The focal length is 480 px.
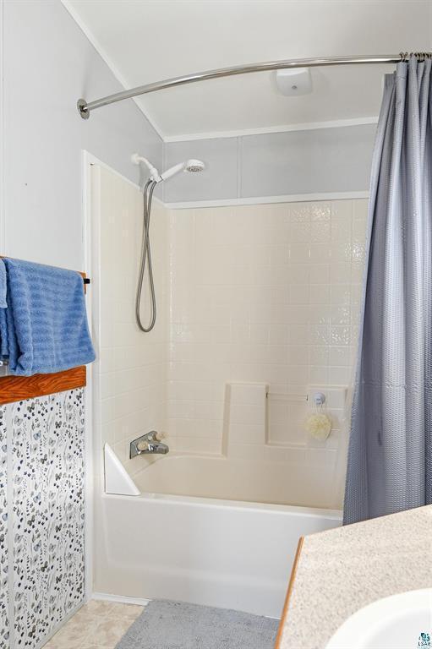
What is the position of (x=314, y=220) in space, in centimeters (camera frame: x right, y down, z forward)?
(60, -64, 293)

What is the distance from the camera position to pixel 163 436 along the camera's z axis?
2.73 m

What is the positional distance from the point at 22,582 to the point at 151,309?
5.13ft

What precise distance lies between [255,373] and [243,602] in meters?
1.34

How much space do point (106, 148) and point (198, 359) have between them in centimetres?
142

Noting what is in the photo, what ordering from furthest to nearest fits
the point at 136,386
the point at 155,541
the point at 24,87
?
1. the point at 136,386
2. the point at 155,541
3. the point at 24,87

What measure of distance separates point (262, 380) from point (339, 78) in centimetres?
172

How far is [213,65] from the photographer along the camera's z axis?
7.59 ft

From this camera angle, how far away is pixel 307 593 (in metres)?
0.68

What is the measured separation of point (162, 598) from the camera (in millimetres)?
2078

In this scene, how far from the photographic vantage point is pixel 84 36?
204 centimetres

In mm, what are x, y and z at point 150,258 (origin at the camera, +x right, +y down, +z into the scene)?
(-384, -391, 2824)

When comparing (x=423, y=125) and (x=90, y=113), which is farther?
(x=90, y=113)

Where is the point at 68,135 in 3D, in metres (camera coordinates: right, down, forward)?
(-0.60, -0.77, 1.96)

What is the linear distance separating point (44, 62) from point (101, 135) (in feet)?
1.55

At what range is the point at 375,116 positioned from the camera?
280 centimetres

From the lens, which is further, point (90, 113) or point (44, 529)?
point (90, 113)

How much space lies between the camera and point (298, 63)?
175cm

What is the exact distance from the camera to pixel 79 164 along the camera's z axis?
204 cm

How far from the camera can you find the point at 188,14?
6.34 feet

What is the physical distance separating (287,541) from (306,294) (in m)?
1.48

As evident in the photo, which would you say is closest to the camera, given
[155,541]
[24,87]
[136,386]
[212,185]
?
[24,87]

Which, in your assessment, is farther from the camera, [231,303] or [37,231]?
[231,303]
